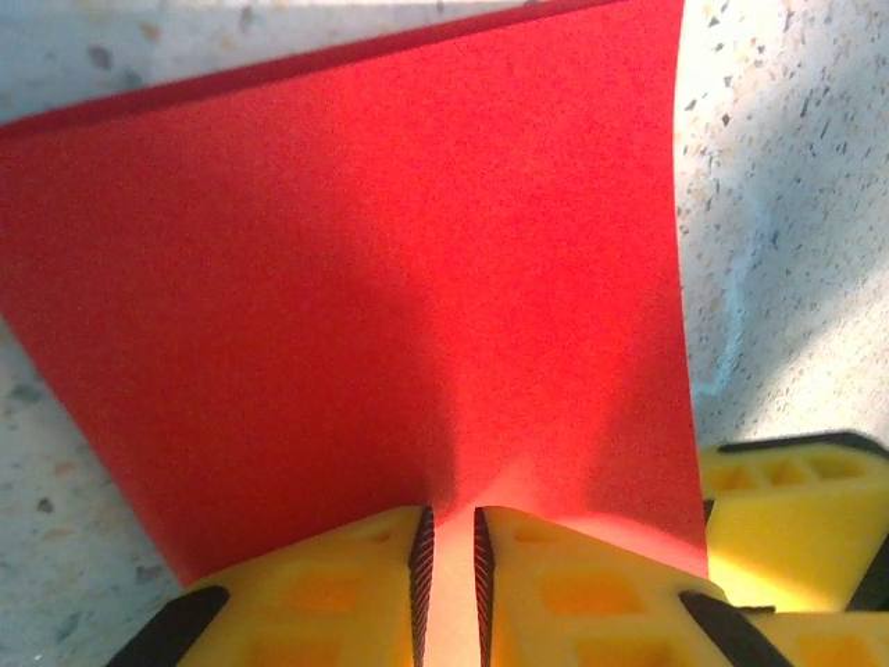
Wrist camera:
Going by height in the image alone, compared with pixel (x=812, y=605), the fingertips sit higher.
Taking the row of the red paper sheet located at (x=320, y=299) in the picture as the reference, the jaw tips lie below it.
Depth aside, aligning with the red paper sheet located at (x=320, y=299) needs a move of 0.6 inches to the left and 1.9 inches up.
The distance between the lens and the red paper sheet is 2.5 inches.
